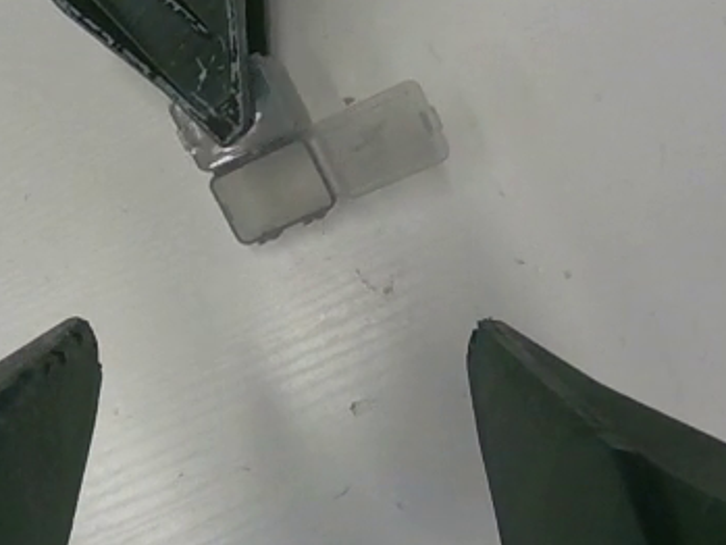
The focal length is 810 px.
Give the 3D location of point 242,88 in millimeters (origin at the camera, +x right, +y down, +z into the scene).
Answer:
(-38, -59, 254)

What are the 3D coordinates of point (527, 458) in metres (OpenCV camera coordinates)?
(0.023, 0.027, 0.119)

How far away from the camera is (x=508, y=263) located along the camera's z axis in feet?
0.96

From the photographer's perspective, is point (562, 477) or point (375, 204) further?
point (375, 204)

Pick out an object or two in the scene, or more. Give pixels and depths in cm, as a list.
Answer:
- box (273,186): 27.2 cm

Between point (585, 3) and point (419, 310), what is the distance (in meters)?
0.13

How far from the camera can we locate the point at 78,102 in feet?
1.00

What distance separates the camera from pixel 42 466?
11.4 cm

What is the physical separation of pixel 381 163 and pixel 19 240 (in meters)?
0.14

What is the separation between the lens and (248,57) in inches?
9.93

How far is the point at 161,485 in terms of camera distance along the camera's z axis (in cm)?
28.6

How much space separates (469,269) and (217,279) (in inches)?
3.58

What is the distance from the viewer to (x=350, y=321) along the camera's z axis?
291 mm

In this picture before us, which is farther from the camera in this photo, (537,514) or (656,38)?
(656,38)

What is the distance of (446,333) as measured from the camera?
29.0 centimetres

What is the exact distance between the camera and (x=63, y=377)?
123mm

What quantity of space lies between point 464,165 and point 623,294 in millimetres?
71
